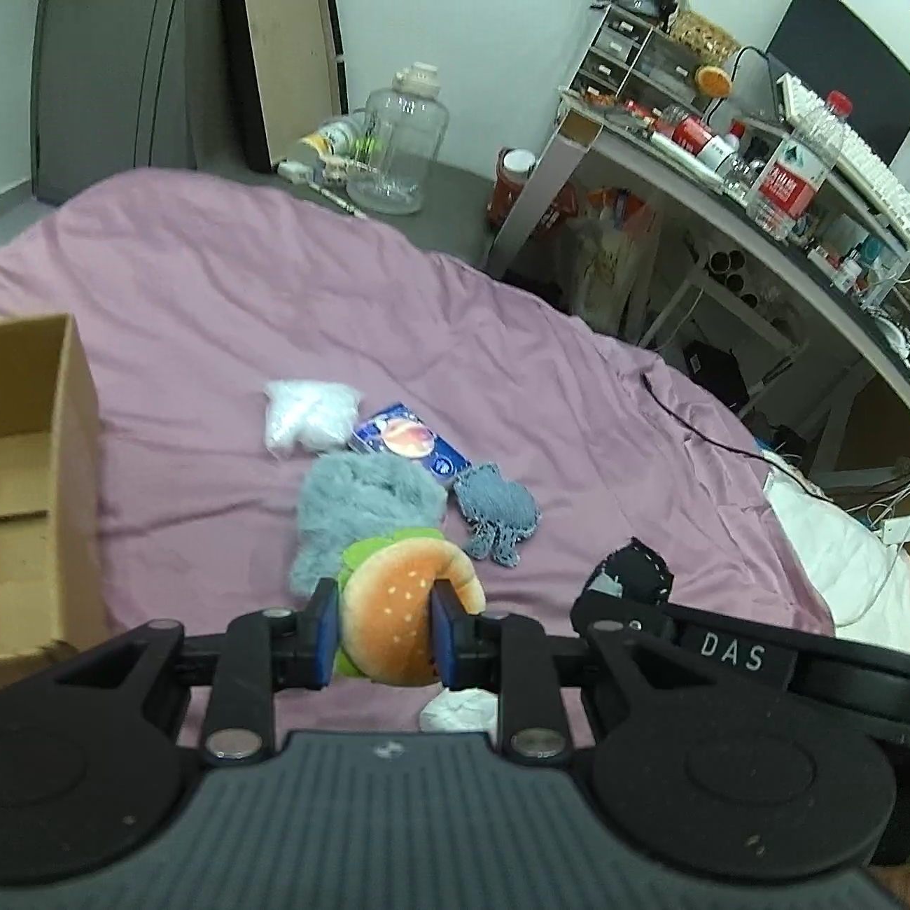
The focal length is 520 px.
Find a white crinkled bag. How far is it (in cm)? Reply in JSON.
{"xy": [306, 417], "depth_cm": 34.0}
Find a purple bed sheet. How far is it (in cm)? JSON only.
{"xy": [226, 337], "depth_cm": 39.9}
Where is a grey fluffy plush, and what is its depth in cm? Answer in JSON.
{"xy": [359, 512], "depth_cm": 24.7}
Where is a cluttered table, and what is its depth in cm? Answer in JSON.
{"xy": [709, 183], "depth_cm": 43.5}
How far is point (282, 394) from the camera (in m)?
0.347
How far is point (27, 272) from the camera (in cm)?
38.1
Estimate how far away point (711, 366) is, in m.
0.932
